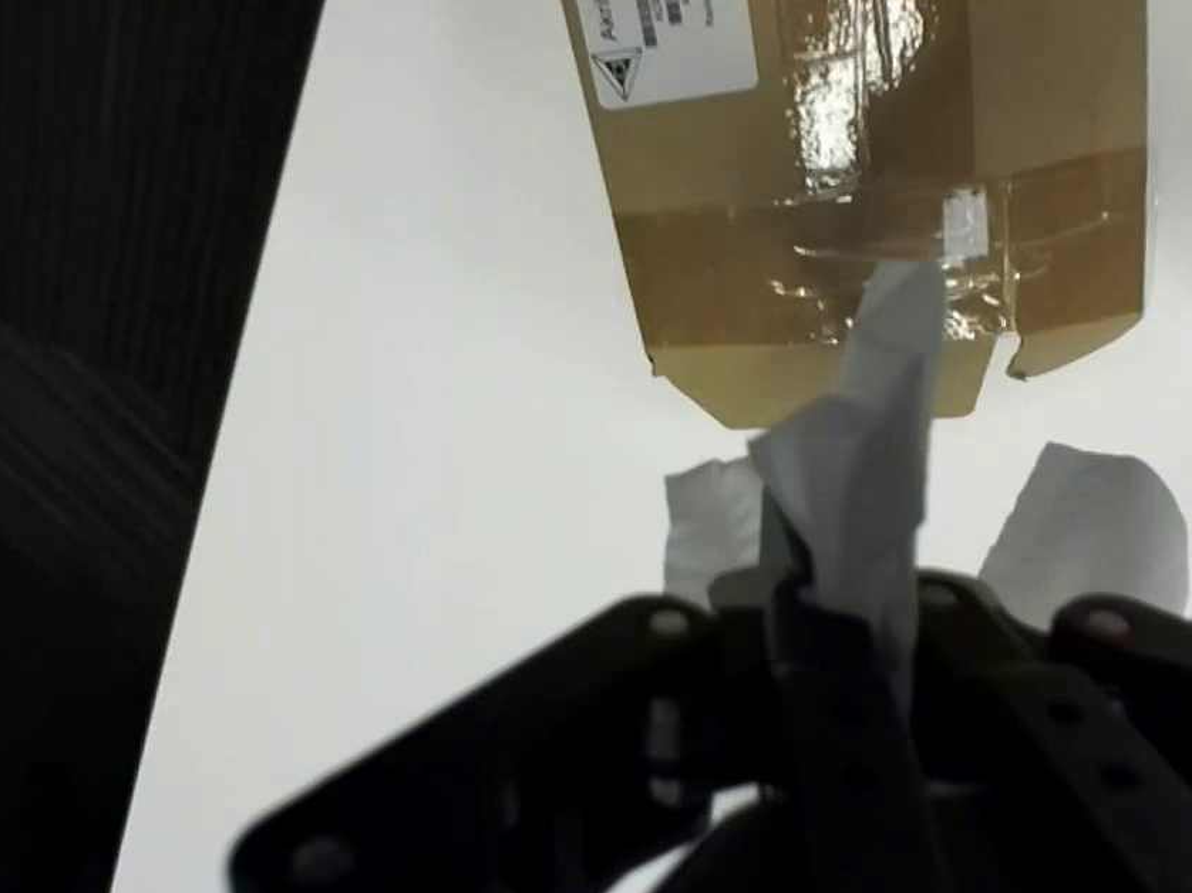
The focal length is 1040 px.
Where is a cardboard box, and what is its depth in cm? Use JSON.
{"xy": [868, 78], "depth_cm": 29.7}
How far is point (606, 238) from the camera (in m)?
0.39
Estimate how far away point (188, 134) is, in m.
1.21
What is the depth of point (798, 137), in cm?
31.0
